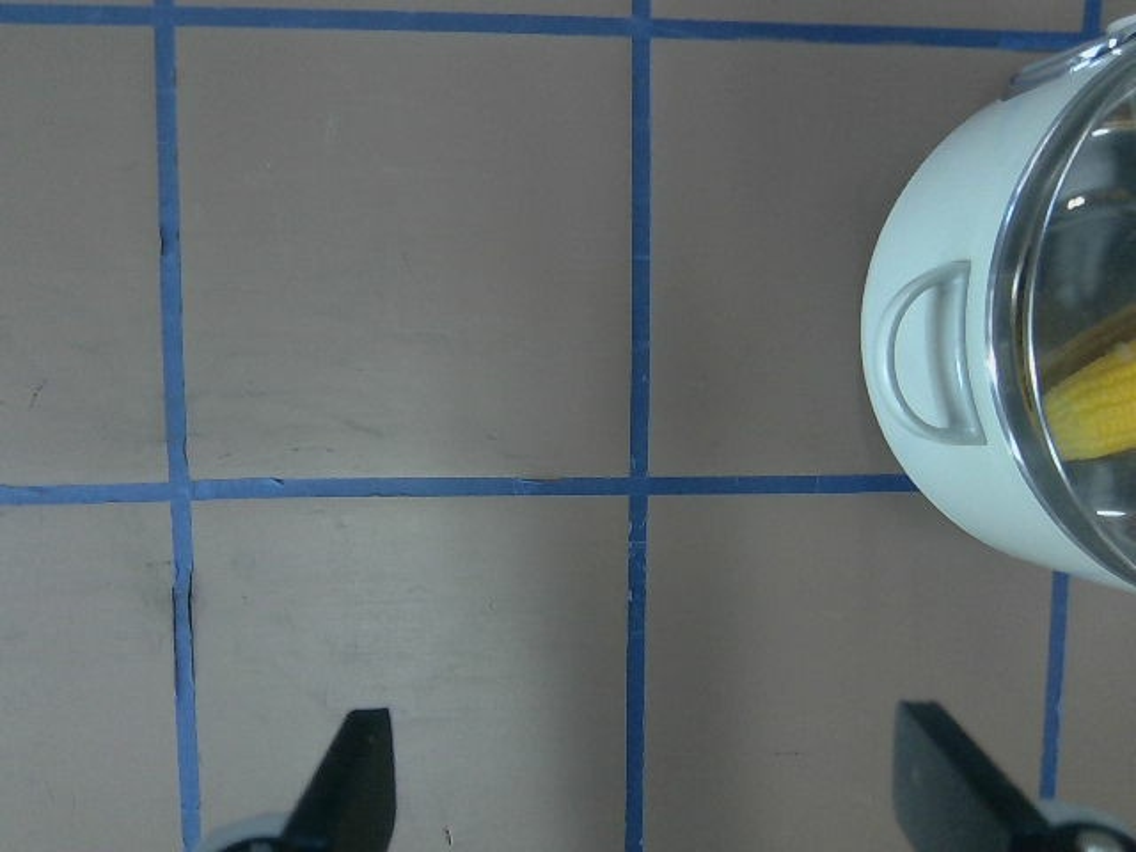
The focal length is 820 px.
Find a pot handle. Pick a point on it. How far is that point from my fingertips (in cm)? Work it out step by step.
Where the fingertips would meet: pixel (636, 723), depth ≈ 16.0 cm
Pot handle: pixel (948, 279), depth ≈ 32.3 cm
Forward = object depth − fingertip depth = 32.3 − 16.0 = 16.3 cm
Right of the fingertips ≈ 13.5 cm
Down from the fingertips ≈ -11.6 cm
Straight-line distance = √(forward² + right² + down²) = √(16.3² + 13.5² + (-11.6)²) = 24.1 cm
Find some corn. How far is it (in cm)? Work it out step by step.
Location: (1090, 407)
Edges: (1089, 362), (1089, 457)
Size in the image = 457 − 362 = 95 px
True size ≈ 4.4 cm
Distance from the camera = focal length × true size ÷ size in the image = 820 × 4.4 ÷ 95 = 38.0 cm
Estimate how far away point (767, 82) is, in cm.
43.0
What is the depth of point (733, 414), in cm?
44.2
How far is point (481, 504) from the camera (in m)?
0.44
